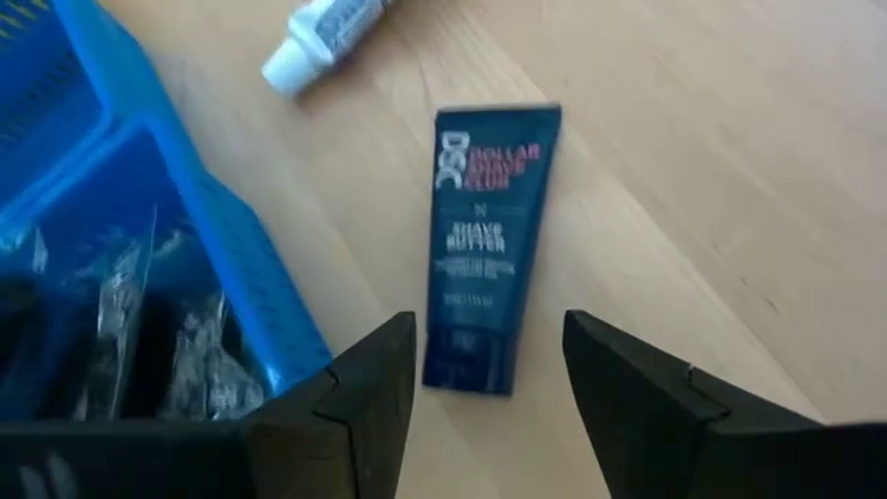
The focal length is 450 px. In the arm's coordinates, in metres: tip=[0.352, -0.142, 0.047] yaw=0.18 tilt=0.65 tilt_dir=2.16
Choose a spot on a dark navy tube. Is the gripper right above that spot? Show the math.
Dark navy tube: pixel (488, 243)
Where the gripper would land: (502, 332)
Gap right in the picture ≈ -0.004 m
Gap up in the picture ≈ 0.027 m
Picture right, in the arm's axes = (cos(yaw), sin(yaw)) = (cos(0.18), sin(0.18)) = (0.984, 0.179)
Picture up, in the arm's axes = (-sin(yaw), cos(yaw)) = (-0.179, 0.984)
Move = gap right × picture right + gap up × picture up = -0.004 × (0.984, 0.179) + 0.027 × (-0.179, 0.984) = (-0.009, 0.026) m
Target = tip + move = (0.352, -0.142) + (-0.009, 0.026) = (0.343, -0.116) m
Length of the move = √((-0.009)² + 0.026²) = 0.028 m
Lined up (within 0.02 m)? 0.028 ≥ 0.02, so no
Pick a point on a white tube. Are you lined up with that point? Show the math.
White tube: pixel (322, 32)
Where the gripper would land: (502, 332)
Gap right in the picture ≈ -0.064 m
Gap up in the picture ≈ 0.111 m
Picture right, in the arm's axes = (cos(yaw), sin(yaw)) = (cos(0.18), sin(0.18)) = (0.984, 0.179)
Picture up, in the arm's axes = (-sin(yaw), cos(yaw)) = (-0.179, 0.984)
Move = gap right × picture right + gap up × picture up = -0.064 × (0.984, 0.179) + 0.111 × (-0.179, 0.984) = (-0.083, 0.098) m
Target = tip + move = (0.352, -0.142) + (-0.083, 0.098) = (0.269, -0.044) m
Length of the move = √((-0.083)² + 0.098²) = 0.128 m
Lined up (within 0.02 m)? 0.128 ≥ 0.02, so no
